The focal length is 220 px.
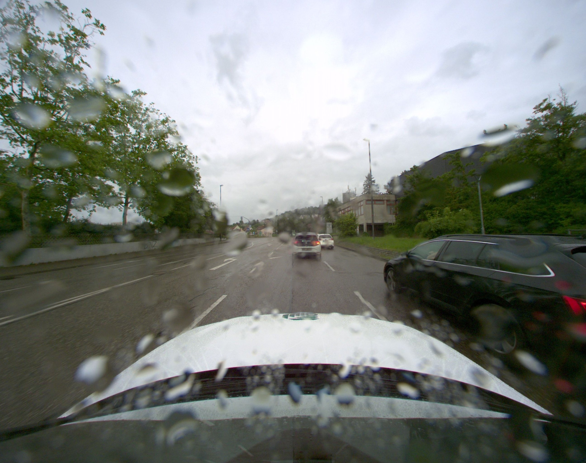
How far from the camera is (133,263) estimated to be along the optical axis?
1288cm

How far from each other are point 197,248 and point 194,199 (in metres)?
6.36

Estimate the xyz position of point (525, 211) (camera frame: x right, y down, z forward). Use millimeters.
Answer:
(14750, -1186, 14130)

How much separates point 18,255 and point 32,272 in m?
2.96

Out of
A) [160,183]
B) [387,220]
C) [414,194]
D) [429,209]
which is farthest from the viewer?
[387,220]

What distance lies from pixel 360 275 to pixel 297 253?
5.34 meters

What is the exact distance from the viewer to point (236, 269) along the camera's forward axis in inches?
365

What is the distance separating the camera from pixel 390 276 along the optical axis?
543 centimetres

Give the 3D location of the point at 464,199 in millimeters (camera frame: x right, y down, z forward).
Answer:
(15225, -2761, 20003)

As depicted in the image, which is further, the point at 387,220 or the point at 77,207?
the point at 387,220

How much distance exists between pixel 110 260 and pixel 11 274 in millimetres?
4659

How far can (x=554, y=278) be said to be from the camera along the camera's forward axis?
7.03 feet

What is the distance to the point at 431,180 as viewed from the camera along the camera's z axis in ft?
79.4

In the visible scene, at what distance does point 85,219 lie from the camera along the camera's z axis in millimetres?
19149

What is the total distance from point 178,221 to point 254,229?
47.7 metres

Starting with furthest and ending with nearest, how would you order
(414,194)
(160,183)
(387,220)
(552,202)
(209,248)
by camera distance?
(387,220)
(414,194)
(209,248)
(160,183)
(552,202)

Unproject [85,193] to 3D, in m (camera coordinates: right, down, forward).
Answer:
(-18.10, -3.08, 18.72)

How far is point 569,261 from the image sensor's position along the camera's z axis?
6.84ft

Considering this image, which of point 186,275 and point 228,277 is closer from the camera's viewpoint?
point 228,277

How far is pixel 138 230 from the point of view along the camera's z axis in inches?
952

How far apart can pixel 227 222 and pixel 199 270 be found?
32098mm

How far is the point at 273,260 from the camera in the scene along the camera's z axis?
38.9 feet

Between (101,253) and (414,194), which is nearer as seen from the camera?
(101,253)
